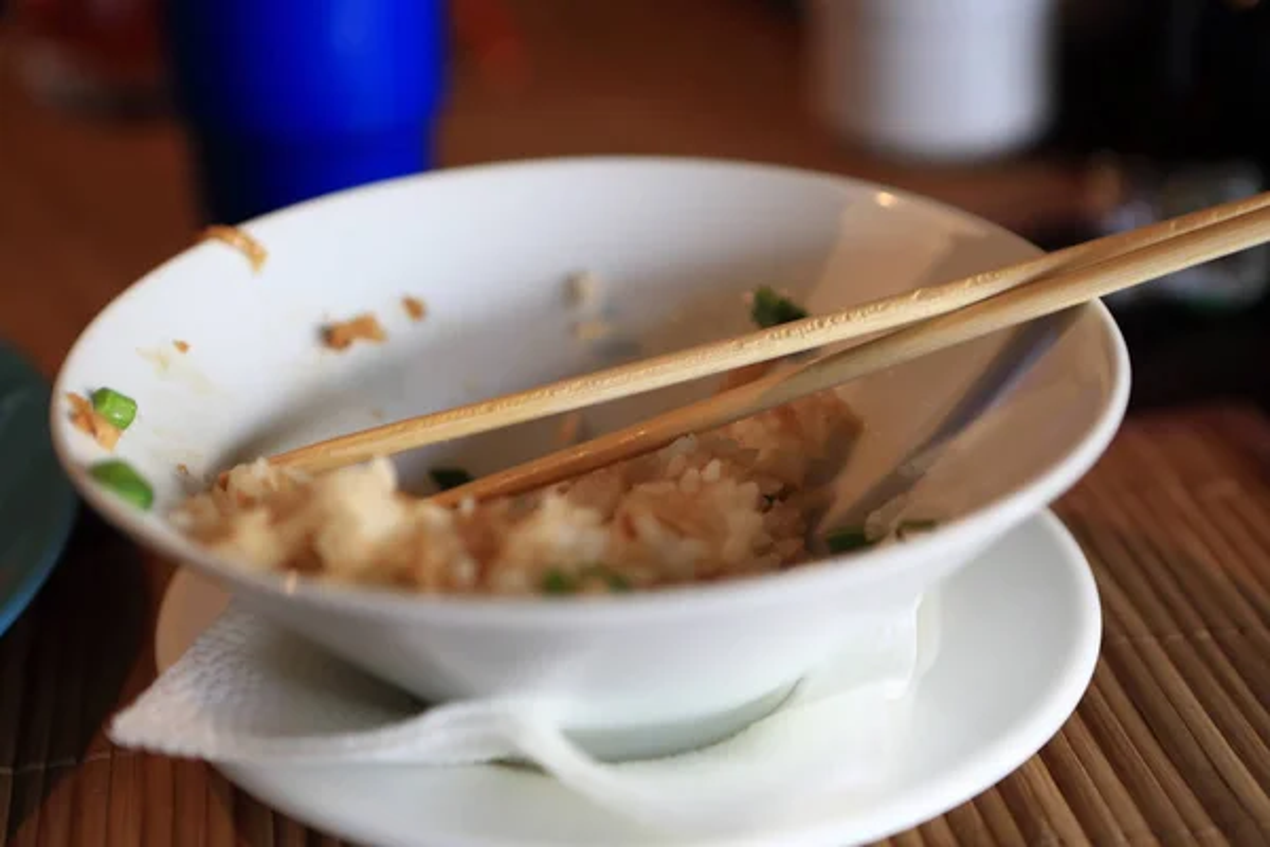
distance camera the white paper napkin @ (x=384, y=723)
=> Approximately 322 mm.
